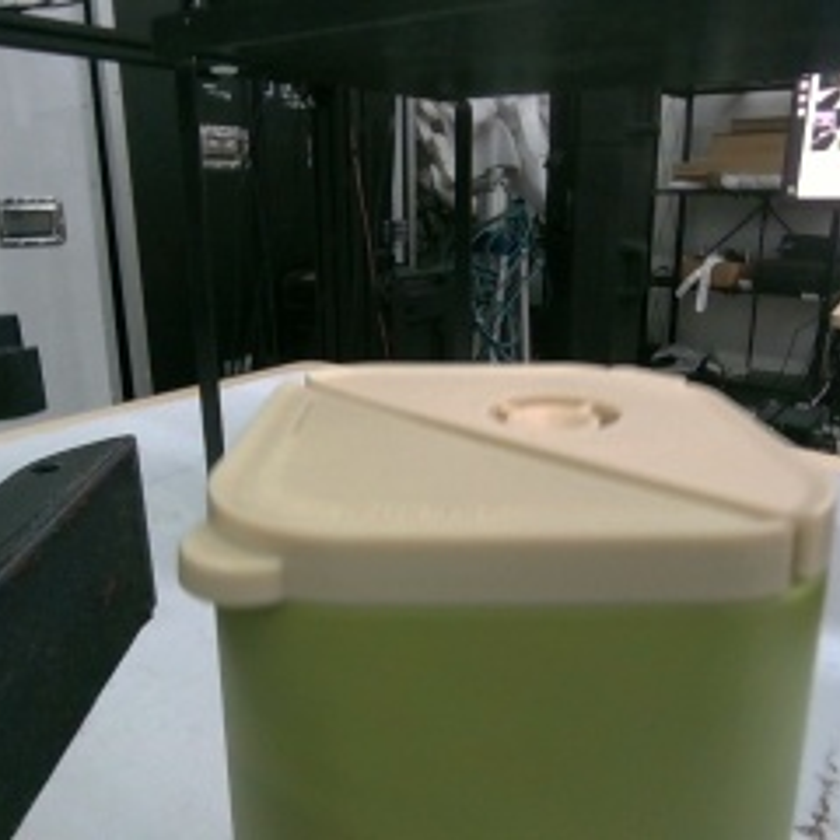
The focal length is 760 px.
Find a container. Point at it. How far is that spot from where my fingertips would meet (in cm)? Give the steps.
Where the fingertips would meet: at (500, 463), depth ≈ 11.2 cm
Container: at (523, 614), depth ≈ 6.0 cm
Forward = object depth − fingertip depth = 6.0 − 11.2 = -5.2 cm
Right of the fingertips ≈ -0.2 cm
Down from the fingertips ≈ 0.9 cm
Distance = √(forward² + right² + down²) = √((-5.2)² + (-0.2)² + 0.9²) = 5.3 cm
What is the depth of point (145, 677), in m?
0.249
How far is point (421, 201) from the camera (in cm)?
263.0
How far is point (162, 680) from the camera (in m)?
0.246
